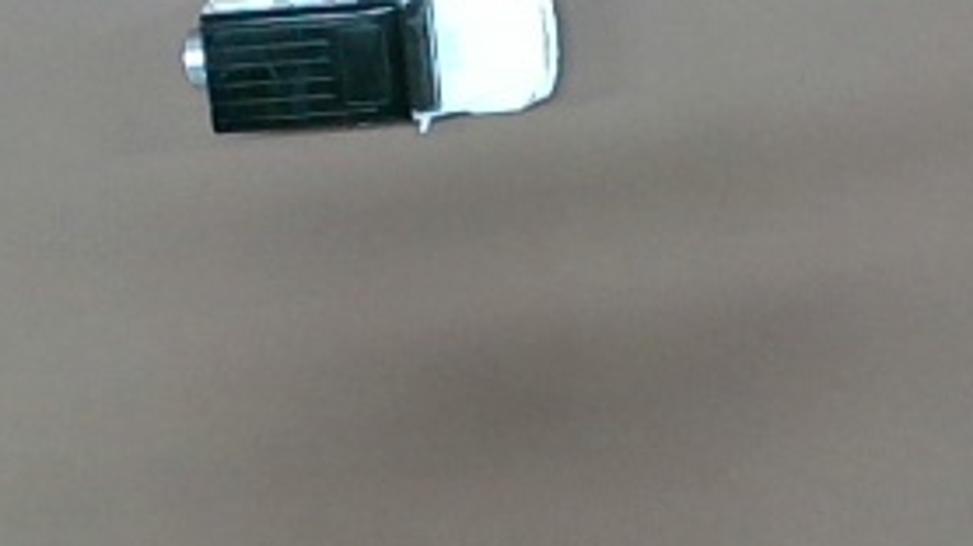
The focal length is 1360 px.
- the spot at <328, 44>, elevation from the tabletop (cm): 4.8
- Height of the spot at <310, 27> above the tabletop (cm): 4.8
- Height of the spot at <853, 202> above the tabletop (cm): 0.0
